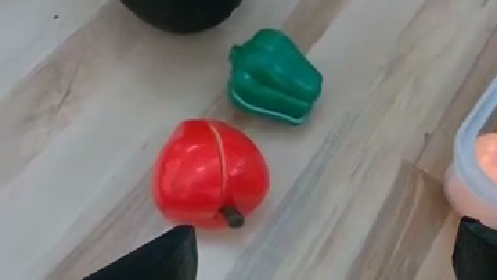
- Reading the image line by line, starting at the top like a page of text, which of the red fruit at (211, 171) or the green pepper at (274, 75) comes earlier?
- the green pepper
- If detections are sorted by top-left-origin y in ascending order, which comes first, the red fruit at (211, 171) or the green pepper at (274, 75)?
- the green pepper
